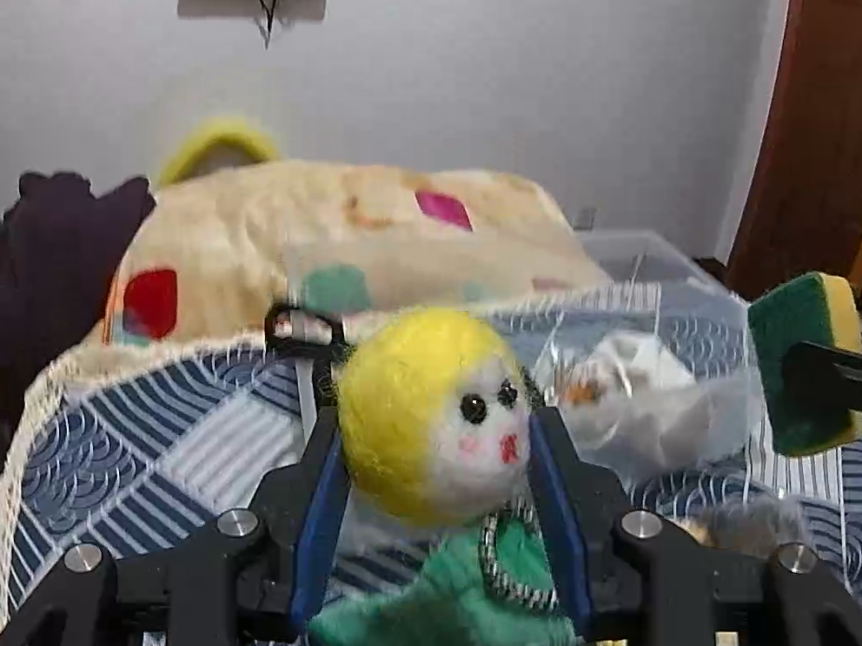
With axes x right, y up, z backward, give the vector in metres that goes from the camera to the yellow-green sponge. (0.135, -0.008, -0.163)
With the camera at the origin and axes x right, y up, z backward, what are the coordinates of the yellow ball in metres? (-0.002, -0.024, -0.100)
